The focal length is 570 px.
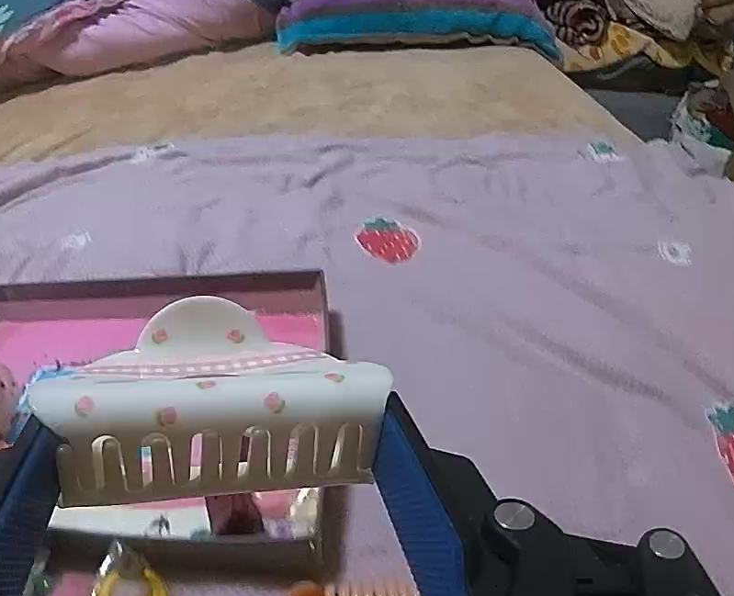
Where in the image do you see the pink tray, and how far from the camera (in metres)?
(152, 291), 0.424 metres

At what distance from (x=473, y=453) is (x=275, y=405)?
241 mm

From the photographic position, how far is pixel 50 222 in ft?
1.79

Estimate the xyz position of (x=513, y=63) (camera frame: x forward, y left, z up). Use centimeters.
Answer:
(101.7, -30.9, 44.3)

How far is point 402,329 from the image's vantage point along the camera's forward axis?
0.41 m

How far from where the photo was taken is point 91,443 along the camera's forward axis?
98 mm

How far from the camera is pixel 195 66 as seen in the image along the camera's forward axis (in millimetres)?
1136

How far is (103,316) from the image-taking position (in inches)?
16.88

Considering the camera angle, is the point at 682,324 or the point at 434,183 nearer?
the point at 682,324

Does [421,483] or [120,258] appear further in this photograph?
[120,258]

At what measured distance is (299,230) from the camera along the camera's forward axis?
1.732 ft

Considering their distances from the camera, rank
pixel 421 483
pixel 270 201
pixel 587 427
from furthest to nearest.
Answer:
1. pixel 270 201
2. pixel 587 427
3. pixel 421 483

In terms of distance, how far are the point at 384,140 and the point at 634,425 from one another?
0.49 m

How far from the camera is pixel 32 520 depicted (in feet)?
0.26

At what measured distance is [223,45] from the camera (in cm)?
126.9

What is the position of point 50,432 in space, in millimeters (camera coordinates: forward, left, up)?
(94, 59, -27)

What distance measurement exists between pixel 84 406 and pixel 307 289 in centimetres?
33.4

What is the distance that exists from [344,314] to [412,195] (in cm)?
19.9
